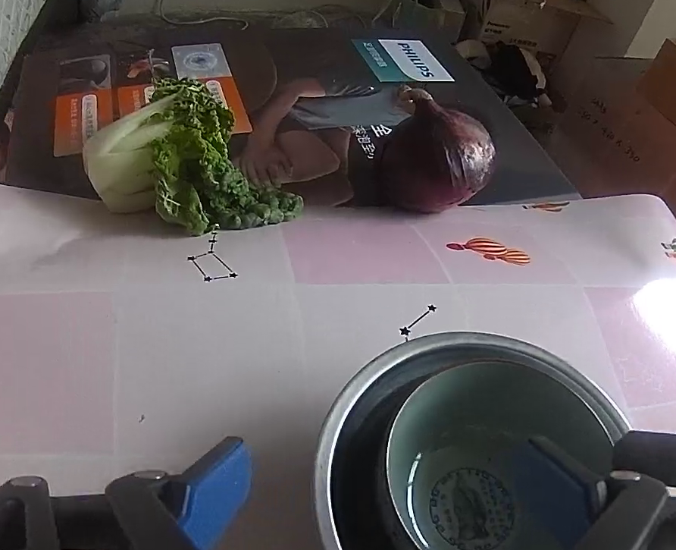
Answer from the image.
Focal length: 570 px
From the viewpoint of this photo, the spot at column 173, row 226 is 38 cm away.
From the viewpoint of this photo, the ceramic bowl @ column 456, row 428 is 26 cm away.
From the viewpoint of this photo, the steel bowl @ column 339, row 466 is 23 cm away.
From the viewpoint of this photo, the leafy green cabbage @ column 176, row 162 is 38 cm away.
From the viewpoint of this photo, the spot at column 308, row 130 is 53 cm away.
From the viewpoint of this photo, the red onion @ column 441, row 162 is 43 cm away.
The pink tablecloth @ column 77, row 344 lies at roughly 29 cm from the camera.
